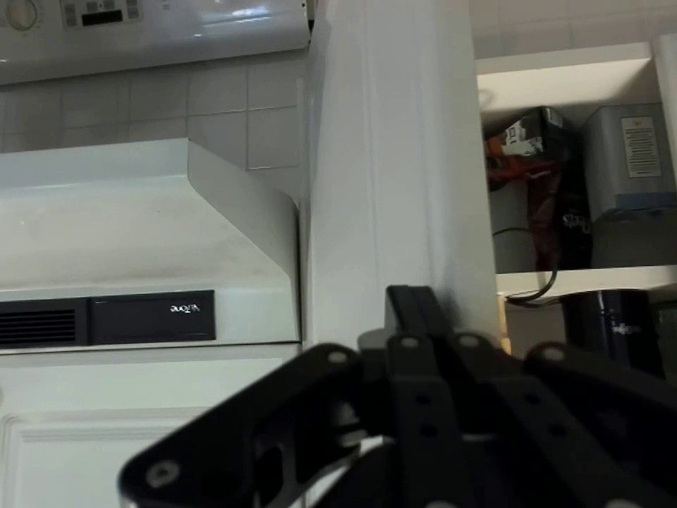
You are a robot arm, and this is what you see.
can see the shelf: Yep.
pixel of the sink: No sink in view.
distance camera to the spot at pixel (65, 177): 15 inches.
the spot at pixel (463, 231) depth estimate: 7 inches.
